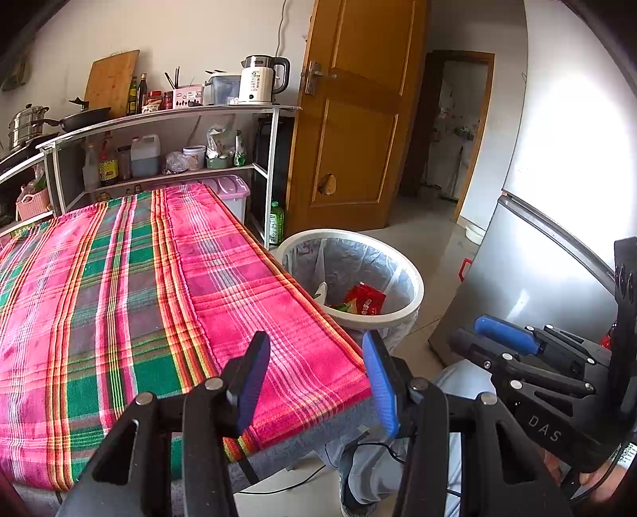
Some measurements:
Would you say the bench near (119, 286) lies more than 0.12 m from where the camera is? Yes
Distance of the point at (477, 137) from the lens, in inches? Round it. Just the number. 68
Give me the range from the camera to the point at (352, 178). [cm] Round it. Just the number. 133
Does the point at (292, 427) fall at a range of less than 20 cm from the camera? Yes
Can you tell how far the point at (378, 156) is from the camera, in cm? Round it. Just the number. 132
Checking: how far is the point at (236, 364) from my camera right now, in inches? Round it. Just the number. 3
